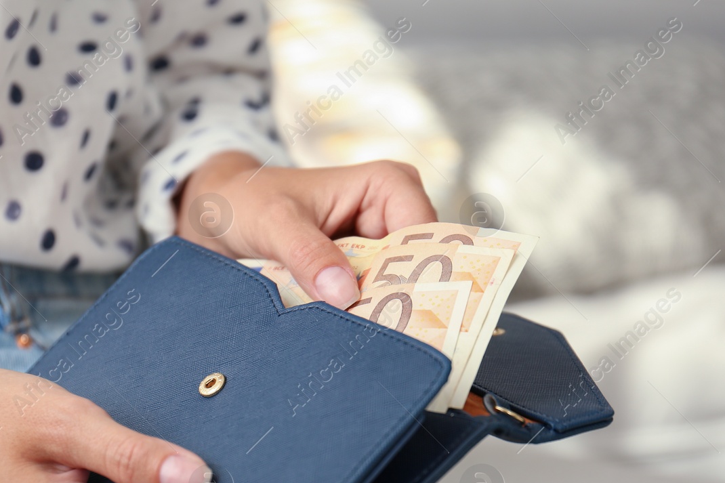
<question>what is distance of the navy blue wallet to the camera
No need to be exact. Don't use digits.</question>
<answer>thirty-one centimetres</answer>
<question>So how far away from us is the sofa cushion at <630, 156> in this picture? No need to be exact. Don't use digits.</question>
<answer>eighty-seven centimetres</answer>
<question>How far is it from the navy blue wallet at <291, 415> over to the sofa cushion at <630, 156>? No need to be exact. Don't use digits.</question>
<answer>sixty-five centimetres</answer>
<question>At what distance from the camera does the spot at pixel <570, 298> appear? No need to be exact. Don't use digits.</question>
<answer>eighty-five centimetres</answer>
